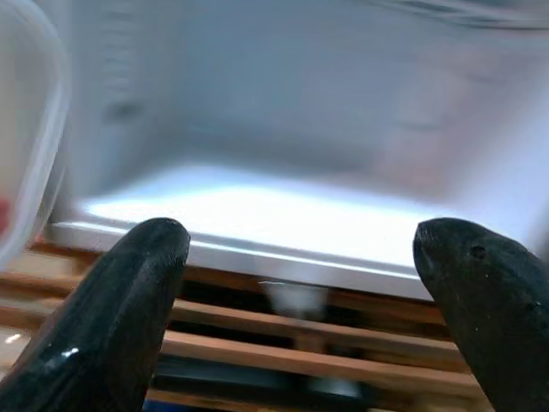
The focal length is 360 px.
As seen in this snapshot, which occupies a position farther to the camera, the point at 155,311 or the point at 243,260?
the point at 243,260

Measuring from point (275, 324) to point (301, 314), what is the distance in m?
0.025

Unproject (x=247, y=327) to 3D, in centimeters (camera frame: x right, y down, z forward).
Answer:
(-1.8, 8.2, 24.3)

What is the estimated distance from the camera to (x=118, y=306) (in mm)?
61

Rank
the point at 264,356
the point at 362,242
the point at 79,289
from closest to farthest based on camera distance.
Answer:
the point at 79,289 < the point at 264,356 < the point at 362,242

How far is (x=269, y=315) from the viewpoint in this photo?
0.821ft

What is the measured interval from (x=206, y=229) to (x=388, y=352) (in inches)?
6.11

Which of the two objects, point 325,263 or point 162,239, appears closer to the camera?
point 162,239

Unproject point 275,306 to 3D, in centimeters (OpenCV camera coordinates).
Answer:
(0.1, 7.4, 26.2)

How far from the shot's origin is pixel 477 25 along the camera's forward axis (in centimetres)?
33.3

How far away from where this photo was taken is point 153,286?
7.1 centimetres

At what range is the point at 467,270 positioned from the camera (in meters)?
0.077

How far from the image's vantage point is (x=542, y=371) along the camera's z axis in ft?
0.199

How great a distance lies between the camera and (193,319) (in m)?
0.241

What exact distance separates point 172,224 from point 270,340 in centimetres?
17.9

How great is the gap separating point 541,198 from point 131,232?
28.2 centimetres

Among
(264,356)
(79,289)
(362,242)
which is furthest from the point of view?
(362,242)

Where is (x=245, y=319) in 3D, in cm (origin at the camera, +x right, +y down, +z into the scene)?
(-2.0, 7.7, 24.4)

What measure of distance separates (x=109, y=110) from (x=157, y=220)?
254mm

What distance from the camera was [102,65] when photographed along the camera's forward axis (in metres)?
0.275

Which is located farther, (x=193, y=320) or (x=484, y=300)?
(x=193, y=320)

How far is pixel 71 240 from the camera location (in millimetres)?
259

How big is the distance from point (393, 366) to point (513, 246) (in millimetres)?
182
